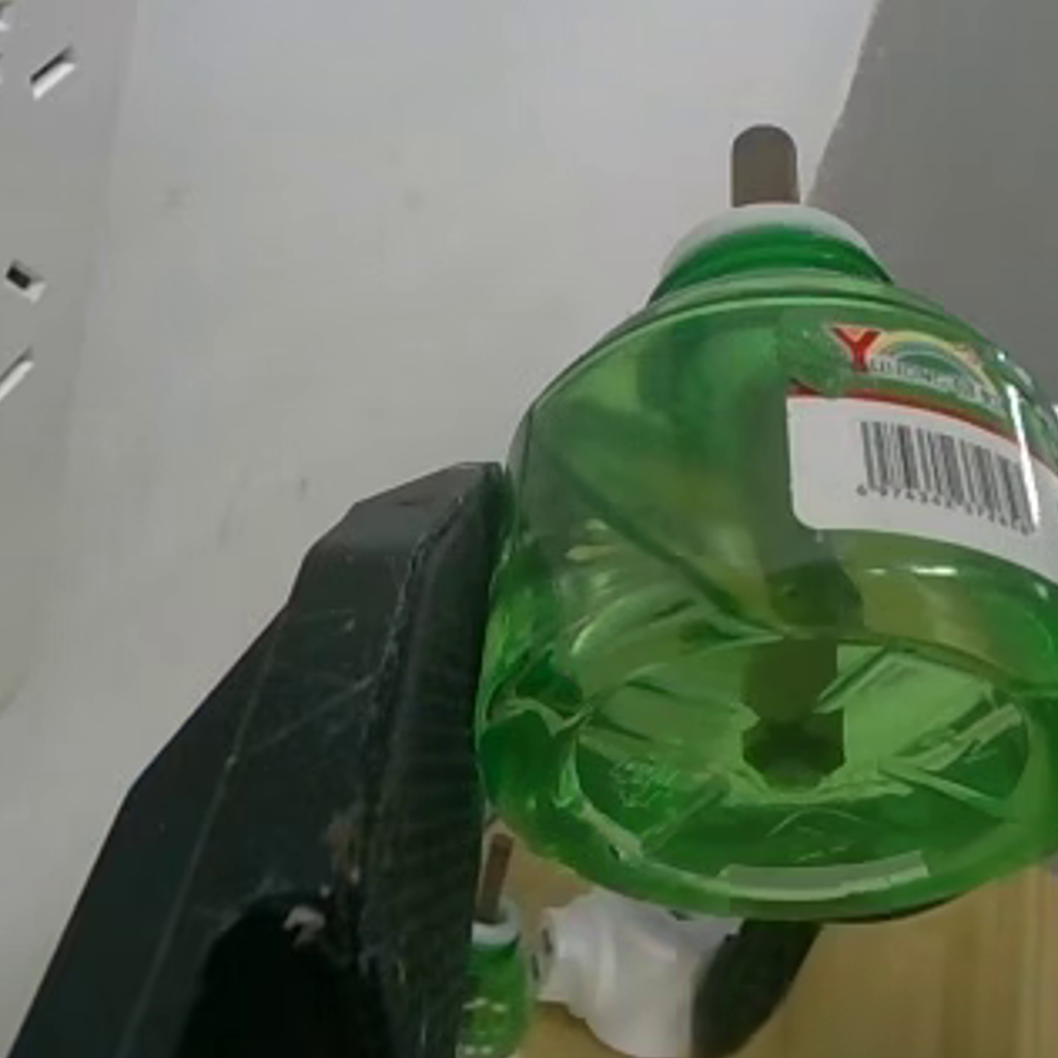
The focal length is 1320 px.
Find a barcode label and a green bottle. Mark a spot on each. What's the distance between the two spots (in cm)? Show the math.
Barcode label: pixel (872, 463), depth: about 8.0 cm
Green bottle: pixel (805, 677), depth: about 8.0 cm
Gap across the image: about 1.4 cm
Depth gap = 8.0 - 8.0 = 0.0 cm
Distance = sqrt(gap across the image^2 + depth gap^2) = sqrt(1.4^2 + 0.0^2) = 1.4 cm
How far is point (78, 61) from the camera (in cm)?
16.7
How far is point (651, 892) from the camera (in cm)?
9.2
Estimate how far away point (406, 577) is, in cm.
7.8
